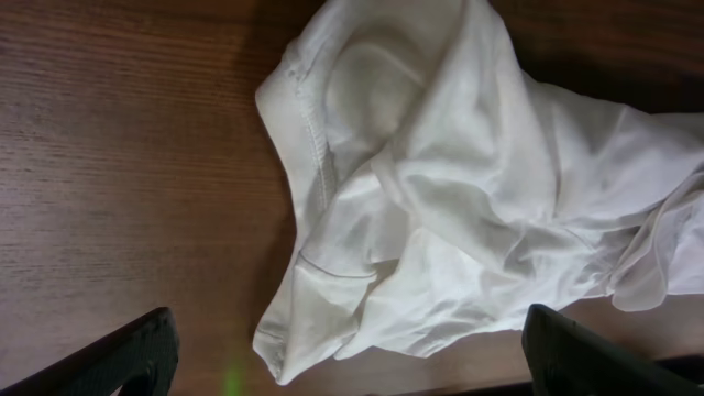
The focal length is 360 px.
How far is the white cloth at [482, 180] laterally from where the fingertips are? (Unit: centimetres)
5.4 to the right
Guess how far the white cloth is from the lens. (Unit: centimetres)
14.9
